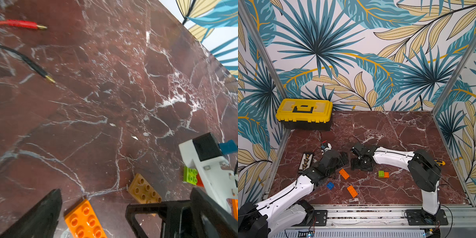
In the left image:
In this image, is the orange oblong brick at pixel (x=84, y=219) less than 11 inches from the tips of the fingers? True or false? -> true
